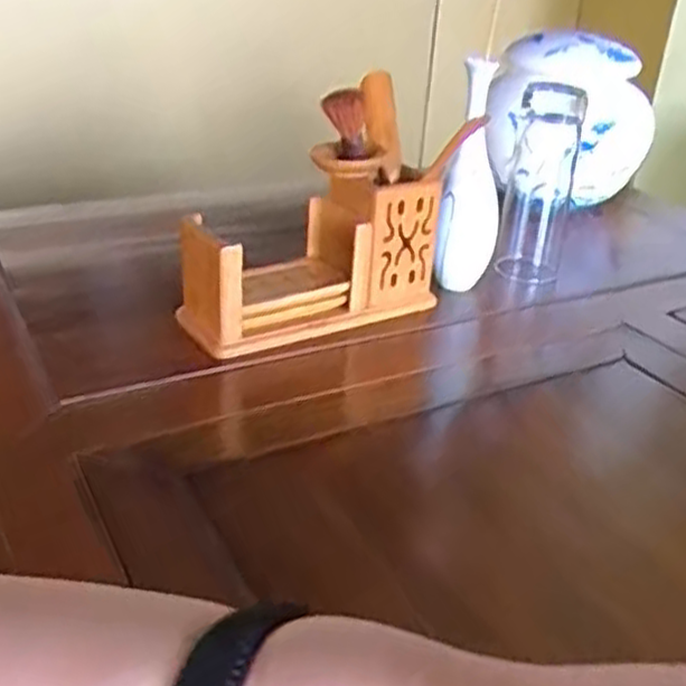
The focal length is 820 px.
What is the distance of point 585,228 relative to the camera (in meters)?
0.883

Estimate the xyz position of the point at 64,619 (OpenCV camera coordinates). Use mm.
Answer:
(-88, 87, 259)

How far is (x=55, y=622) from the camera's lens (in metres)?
0.259

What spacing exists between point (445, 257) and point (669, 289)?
0.787 ft

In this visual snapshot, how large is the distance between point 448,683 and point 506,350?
0.516 metres

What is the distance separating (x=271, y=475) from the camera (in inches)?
20.94

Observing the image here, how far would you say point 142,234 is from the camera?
30.68 inches

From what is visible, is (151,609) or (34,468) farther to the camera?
(34,468)

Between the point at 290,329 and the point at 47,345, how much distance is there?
0.174 metres

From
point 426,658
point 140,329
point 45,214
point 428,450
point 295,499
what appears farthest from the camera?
point 45,214

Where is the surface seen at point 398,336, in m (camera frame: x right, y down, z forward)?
(0.043, -0.005, 0.630)

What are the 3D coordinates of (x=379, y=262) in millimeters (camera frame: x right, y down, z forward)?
(28, -61, 617)

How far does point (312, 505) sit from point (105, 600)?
304mm

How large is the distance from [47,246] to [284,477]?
13.73 inches

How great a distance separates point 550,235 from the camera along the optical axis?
29.18 inches

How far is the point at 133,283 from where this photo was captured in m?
0.776

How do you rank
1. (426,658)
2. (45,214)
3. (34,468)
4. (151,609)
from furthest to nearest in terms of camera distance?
(45,214)
(34,468)
(151,609)
(426,658)

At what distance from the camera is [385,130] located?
2.101ft

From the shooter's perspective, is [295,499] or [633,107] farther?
[633,107]

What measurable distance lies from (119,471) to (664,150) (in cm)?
183.1

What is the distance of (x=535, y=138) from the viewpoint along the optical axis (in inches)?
31.17

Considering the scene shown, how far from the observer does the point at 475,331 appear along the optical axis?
2.267ft
